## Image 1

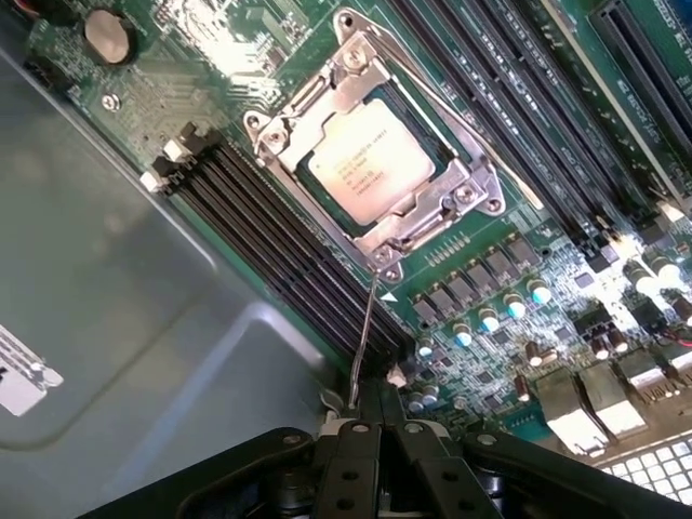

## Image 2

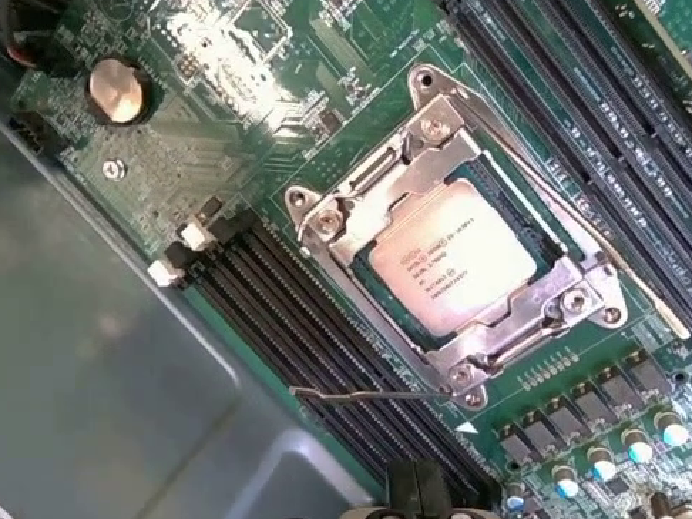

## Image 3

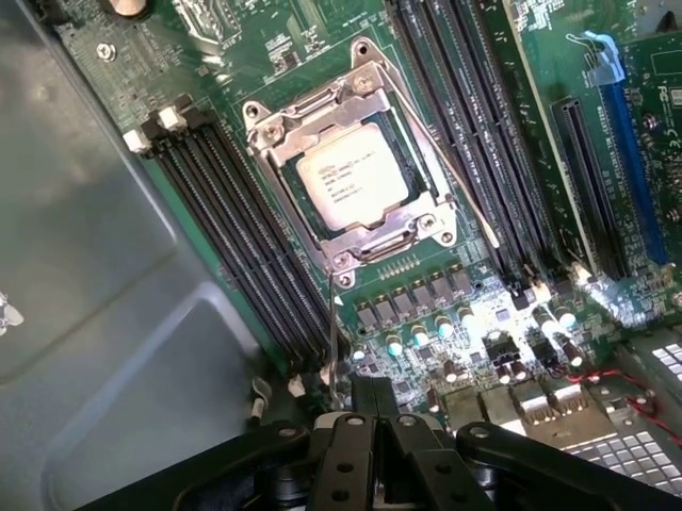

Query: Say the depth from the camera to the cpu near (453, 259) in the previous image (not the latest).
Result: Roughly 178 millimetres from the viewpoint.
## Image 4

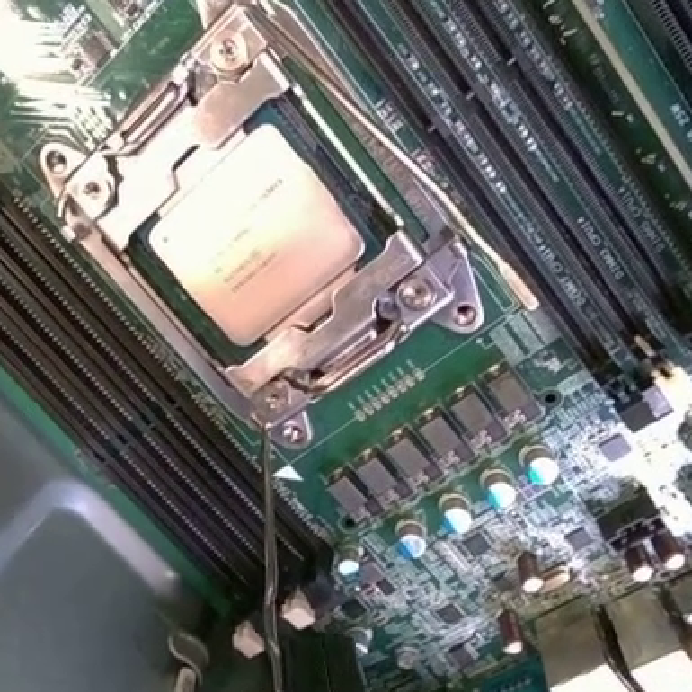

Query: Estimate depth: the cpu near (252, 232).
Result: About 171 millimetres from the camera.
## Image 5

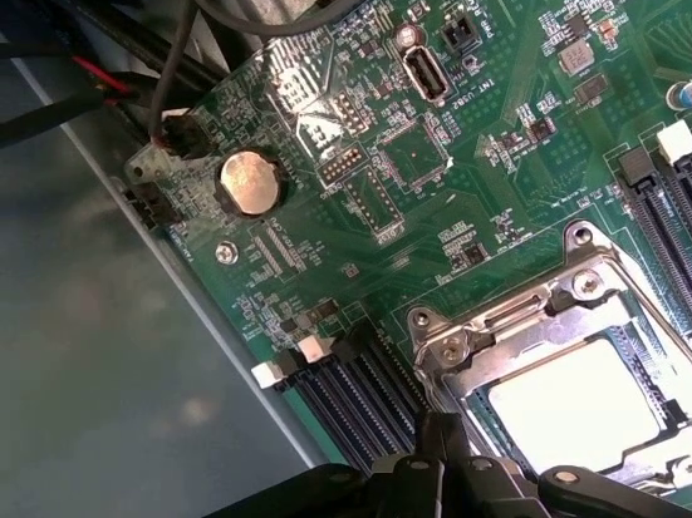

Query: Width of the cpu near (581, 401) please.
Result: That'd be about 42 millimetres.
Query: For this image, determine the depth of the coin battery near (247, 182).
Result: That's 155 millimetres.
